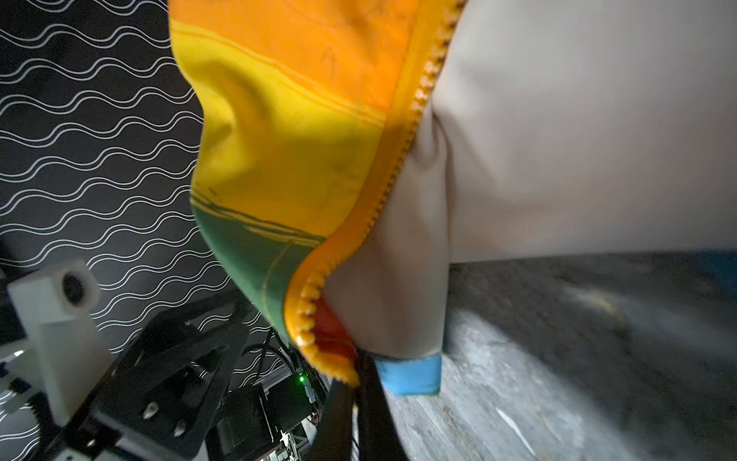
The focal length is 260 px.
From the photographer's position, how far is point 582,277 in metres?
0.061

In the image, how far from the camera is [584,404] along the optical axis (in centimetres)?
6.9

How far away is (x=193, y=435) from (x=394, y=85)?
214 mm

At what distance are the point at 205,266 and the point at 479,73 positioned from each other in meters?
0.629

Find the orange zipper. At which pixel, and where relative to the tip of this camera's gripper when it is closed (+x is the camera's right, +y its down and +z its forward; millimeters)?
[398,160], offset (15, -70, -12)

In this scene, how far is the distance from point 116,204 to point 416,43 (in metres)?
0.587

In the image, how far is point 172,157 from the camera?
48.6cm

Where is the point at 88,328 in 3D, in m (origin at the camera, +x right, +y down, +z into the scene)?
(-0.177, 0.065, 0.171)

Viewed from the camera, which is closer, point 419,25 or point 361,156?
point 419,25

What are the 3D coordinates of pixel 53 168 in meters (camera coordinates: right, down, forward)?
(-0.477, -0.083, 0.407)

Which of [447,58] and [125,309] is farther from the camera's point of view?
[125,309]

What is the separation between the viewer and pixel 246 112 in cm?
12.6

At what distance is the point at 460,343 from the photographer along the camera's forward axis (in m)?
0.104

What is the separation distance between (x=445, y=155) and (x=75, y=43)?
595 mm

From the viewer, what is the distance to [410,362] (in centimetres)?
10.0

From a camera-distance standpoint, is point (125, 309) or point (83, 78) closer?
point (83, 78)

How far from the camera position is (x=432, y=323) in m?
0.095

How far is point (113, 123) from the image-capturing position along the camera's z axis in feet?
1.416
